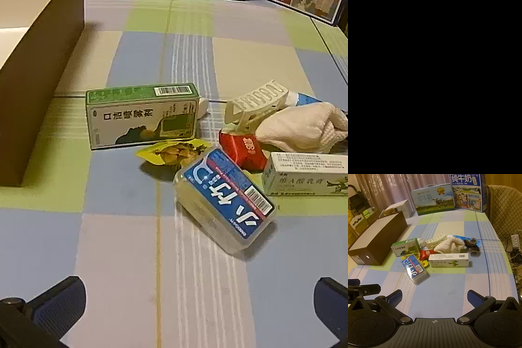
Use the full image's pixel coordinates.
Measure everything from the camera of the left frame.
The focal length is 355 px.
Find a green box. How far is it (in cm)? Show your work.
Location: (143, 121)
Endpoints: (87, 120), (198, 107)
Size in the image = sqrt((198 - 87)^2 + (120 - 107)^2) = 112 px
True size ≈ 10.7 cm
Distance = focal length * true size / size in the image = 355 * 10.7 / 112 = 33.9 cm
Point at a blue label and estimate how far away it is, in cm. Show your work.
Location: (227, 201)
Endpoints: (200, 160), (261, 224)
Size in the image = sqrt((261 - 200)^2 + (224 - 160)^2) = 88 px
True size ≈ 7.1 cm
Distance = focal length * true size / size in the image = 355 * 7.1 / 88 = 28.6 cm
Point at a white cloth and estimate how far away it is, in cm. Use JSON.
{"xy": [303, 127], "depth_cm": 34.1}
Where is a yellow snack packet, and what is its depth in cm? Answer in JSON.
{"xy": [170, 152], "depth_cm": 32.2}
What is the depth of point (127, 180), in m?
0.320
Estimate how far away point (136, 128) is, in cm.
33.4
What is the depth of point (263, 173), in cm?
33.8
